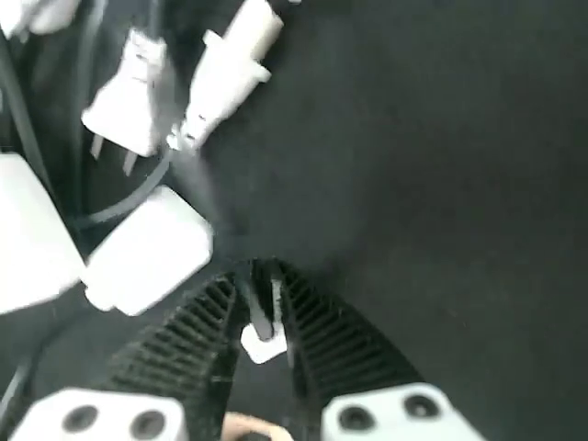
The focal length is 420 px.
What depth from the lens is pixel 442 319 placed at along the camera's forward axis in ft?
0.618

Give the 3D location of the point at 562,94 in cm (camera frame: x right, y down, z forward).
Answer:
(9.5, -4.2, 14.4)

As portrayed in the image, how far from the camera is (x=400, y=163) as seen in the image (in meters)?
0.156

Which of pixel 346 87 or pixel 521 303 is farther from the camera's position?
pixel 521 303

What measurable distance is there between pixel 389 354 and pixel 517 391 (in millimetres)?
160

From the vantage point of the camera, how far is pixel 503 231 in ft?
0.553

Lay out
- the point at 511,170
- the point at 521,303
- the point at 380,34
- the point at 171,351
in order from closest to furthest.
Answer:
the point at 171,351 → the point at 380,34 → the point at 511,170 → the point at 521,303

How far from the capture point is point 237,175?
0.159 m

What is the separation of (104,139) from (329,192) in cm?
8.6

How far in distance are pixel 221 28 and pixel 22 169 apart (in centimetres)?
8.4

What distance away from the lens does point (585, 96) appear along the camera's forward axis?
0.144m

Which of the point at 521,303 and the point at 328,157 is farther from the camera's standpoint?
the point at 521,303

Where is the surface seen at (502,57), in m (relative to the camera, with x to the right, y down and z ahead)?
(0.071, -0.052, 0.139)

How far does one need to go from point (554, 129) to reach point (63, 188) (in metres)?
0.184

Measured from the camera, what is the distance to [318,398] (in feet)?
0.266

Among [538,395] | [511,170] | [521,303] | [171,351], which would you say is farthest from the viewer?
[538,395]

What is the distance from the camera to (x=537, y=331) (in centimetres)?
19.1

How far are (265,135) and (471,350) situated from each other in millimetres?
139

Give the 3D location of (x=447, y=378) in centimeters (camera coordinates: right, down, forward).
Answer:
(7.8, 8.0, 20.4)

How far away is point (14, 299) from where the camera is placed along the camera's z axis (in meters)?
0.140

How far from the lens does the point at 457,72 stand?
14.1 centimetres

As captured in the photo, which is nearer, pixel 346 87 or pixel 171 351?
pixel 171 351

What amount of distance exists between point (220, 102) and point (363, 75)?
0.162 feet
